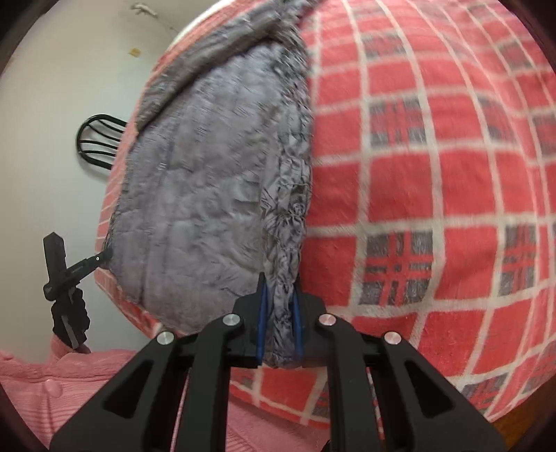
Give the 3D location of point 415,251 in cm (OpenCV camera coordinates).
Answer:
(7.8, 1.3, 10.2)

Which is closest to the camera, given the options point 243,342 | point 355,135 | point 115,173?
point 243,342

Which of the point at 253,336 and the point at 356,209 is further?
the point at 356,209

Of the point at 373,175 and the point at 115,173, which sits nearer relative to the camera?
the point at 373,175

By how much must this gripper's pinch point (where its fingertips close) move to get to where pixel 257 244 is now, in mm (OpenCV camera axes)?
(-14, -26, 6)

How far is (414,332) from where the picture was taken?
0.093 m

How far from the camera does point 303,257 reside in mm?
137

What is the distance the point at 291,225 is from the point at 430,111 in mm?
128

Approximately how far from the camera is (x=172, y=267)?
180 millimetres

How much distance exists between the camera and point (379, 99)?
0.126 metres

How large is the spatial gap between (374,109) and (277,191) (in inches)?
3.83

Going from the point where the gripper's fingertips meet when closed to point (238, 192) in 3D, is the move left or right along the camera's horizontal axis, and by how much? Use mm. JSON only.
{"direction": "left", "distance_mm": 30}

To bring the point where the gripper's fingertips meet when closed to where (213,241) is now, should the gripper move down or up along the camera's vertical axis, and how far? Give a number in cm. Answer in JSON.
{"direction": "up", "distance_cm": 2.7}

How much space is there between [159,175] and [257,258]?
0.179 meters

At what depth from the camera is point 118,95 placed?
0.937 meters

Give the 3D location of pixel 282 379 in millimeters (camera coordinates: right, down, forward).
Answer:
(3, 110, 127)

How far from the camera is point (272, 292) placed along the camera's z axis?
4.05 inches

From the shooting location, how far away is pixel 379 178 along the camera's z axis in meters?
0.121

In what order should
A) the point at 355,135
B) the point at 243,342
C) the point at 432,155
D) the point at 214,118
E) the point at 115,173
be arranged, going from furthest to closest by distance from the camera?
the point at 115,173 > the point at 214,118 > the point at 355,135 > the point at 432,155 > the point at 243,342

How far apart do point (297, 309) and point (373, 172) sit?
0.311 feet

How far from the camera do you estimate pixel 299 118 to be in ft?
0.433

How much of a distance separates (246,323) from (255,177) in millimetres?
99

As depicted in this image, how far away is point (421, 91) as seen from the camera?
0.353ft

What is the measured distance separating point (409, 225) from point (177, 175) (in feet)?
0.696

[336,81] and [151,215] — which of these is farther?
[151,215]

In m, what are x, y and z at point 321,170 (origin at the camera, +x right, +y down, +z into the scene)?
(0.030, -0.039, 0.141)

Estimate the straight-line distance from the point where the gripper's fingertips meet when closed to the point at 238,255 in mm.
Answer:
35
